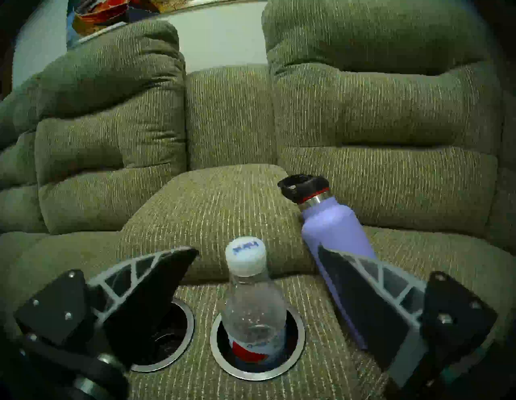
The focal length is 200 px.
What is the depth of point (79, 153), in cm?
52.7
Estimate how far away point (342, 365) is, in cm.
16.6
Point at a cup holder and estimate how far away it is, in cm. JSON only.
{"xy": [171, 339], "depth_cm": 23.4}
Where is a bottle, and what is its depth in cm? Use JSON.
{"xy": [255, 310], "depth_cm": 16.7}
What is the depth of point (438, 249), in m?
0.360
